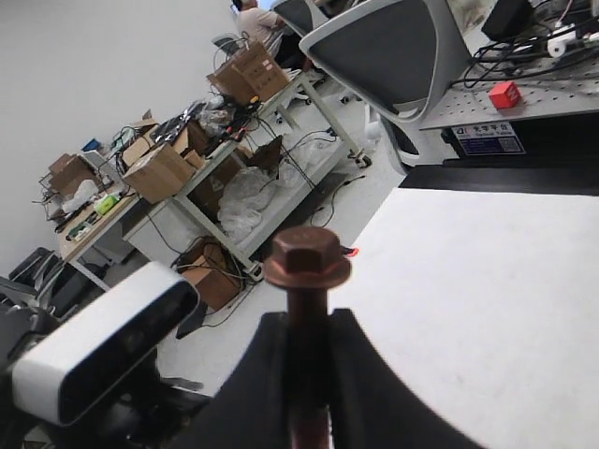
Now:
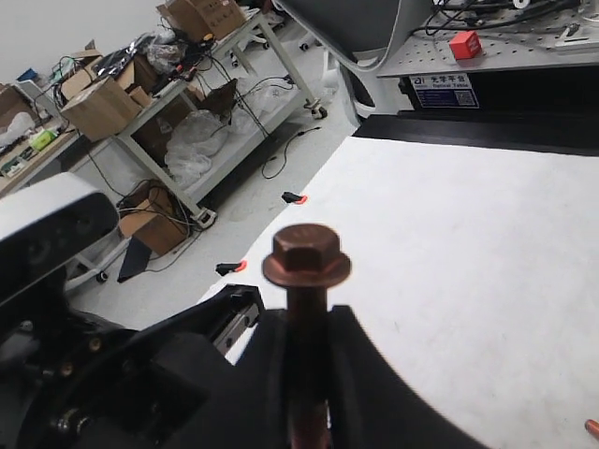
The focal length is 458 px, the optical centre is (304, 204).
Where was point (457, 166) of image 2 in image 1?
[508, 213]
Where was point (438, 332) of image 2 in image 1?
[504, 385]
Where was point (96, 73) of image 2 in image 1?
[154, 140]
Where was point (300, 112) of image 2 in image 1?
[345, 162]
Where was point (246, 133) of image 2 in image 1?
[294, 186]
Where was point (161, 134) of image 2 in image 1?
[213, 192]
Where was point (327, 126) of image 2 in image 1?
[372, 175]
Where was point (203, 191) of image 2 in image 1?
[255, 244]
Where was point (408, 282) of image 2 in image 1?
[468, 333]
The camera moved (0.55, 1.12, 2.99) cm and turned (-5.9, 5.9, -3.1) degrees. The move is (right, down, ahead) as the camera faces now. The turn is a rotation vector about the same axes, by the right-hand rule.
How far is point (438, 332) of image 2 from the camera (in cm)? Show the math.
Same point in image 1: (504, 385)
Lens distortion: small
With the camera's turn undone = (504, 385) rotated by (5.9, -5.9, 3.1) degrees = (436, 335)
Shift in y = 335 - 332 = 3 px, too small to triangulate
Estimated depth ≈ 49.1 cm
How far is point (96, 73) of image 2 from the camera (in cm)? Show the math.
Same point in image 1: (154, 140)
Lens distortion: small
With the camera's turn undone = (154, 140) rotated by (5.9, -5.9, 3.1) degrees = (101, 77)
Shift in x = 101 - 96 = 5 px, too small to triangulate
Estimated depth ≈ 236.9 cm
